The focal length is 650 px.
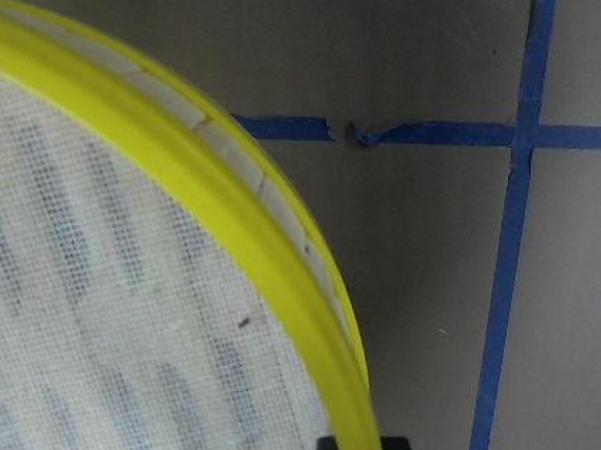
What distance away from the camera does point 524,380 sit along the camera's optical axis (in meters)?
0.31

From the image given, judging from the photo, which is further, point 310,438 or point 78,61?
point 310,438

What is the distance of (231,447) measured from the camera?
15.9 centimetres

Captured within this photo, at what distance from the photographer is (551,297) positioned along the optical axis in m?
0.30

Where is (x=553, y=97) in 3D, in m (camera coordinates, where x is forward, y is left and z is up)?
(0.272, -0.107, 0.054)

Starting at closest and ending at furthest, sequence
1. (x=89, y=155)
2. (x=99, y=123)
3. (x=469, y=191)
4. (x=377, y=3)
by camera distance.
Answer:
(x=99, y=123)
(x=89, y=155)
(x=377, y=3)
(x=469, y=191)

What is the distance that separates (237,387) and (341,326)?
4.5 cm

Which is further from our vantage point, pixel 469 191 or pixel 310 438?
pixel 469 191

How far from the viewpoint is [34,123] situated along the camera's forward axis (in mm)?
139

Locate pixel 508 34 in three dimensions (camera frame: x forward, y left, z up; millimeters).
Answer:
(264, -85, 78)

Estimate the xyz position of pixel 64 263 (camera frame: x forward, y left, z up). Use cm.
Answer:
(15.0, 5.4, -0.9)

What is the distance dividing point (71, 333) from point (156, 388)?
24 mm

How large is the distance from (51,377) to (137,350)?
22 mm

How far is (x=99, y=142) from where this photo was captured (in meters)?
0.14

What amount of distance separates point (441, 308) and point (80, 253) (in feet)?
0.63

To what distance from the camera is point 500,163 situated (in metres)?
0.28

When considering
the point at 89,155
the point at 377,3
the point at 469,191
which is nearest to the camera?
the point at 89,155

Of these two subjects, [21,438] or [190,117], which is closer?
[190,117]

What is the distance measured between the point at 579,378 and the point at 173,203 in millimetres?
248

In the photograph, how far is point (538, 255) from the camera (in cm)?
29.3

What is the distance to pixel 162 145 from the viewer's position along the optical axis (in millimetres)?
105

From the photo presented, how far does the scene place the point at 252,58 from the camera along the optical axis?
0.26 meters
